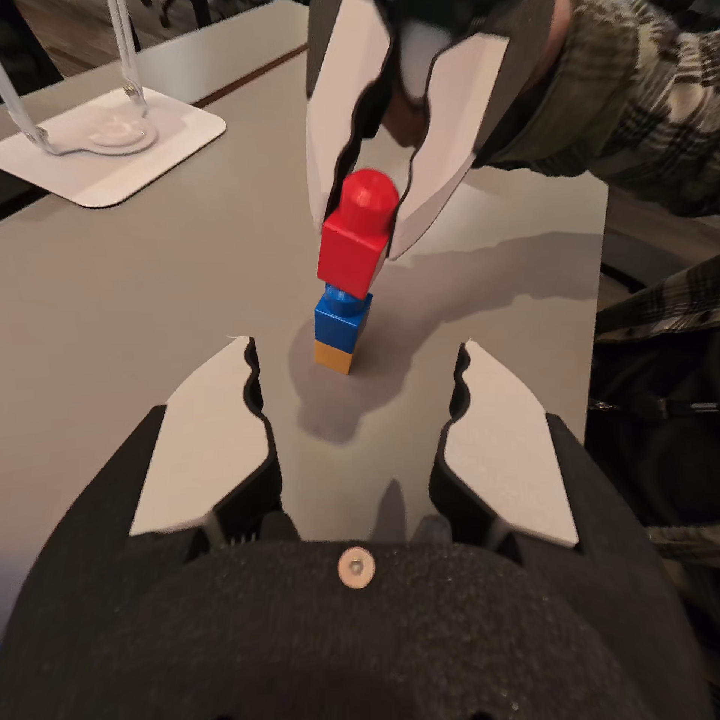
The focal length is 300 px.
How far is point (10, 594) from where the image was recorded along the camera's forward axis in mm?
172

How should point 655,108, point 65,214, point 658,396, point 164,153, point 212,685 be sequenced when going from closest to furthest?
1. point 212,685
2. point 655,108
3. point 658,396
4. point 65,214
5. point 164,153

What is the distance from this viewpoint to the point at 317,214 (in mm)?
151

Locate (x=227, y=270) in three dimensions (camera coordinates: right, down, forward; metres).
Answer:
(-0.132, -0.089, 0.300)

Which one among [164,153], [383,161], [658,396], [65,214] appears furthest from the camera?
[383,161]

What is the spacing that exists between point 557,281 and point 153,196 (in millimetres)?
470

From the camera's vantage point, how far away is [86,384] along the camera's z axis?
231 millimetres

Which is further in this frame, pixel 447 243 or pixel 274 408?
pixel 447 243

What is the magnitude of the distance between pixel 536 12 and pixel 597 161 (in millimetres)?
179

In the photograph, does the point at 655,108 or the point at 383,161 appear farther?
the point at 383,161

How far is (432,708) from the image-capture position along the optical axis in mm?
37

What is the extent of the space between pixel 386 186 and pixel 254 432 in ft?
0.391

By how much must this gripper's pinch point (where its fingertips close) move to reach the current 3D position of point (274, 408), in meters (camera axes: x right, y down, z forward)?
(-0.067, 0.048, 0.098)

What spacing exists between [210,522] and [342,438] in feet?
0.595

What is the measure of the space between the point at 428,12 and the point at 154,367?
0.905 feet

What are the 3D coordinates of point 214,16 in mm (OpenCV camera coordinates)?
(-1081, -2555, 2248)

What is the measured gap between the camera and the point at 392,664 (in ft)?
0.131

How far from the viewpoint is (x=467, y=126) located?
0.130m

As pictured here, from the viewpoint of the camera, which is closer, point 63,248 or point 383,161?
point 63,248

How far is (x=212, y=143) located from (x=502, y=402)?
0.485 m

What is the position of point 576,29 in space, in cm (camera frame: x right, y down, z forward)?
(12.0, -18.4, 16.8)

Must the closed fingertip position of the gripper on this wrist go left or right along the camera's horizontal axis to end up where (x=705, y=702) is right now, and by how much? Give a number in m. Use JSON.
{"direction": "right", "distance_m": 0.048}

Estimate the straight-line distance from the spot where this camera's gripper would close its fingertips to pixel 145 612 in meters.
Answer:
0.114

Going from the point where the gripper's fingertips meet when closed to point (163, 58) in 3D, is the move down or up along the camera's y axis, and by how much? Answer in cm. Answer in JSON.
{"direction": "up", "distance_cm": 47.1}

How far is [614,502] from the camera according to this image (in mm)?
64

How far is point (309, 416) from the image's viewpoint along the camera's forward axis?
0.243m

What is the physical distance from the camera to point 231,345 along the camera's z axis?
113mm
